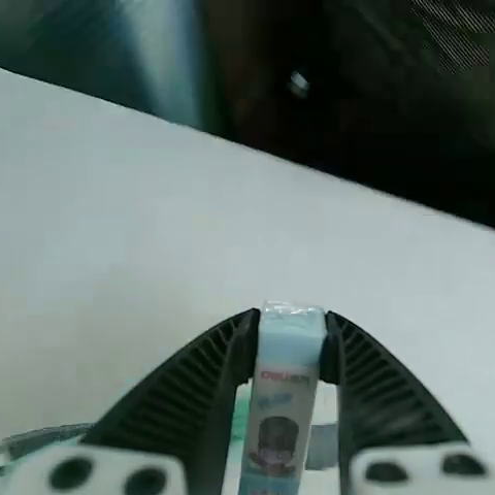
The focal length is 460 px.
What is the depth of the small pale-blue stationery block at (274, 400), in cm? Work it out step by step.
Real size ≈ 1.8 cm
Endpoints: (250, 397), (314, 405)
Apparent size = √((314 − 250)² + (405 − 397)²) = 64 px
Depth = focal length × real size / apparent size = 460 × 1.8 / 64 = 12.9 cm
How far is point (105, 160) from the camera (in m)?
0.483
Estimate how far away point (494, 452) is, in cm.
35.9
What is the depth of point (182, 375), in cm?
9.8
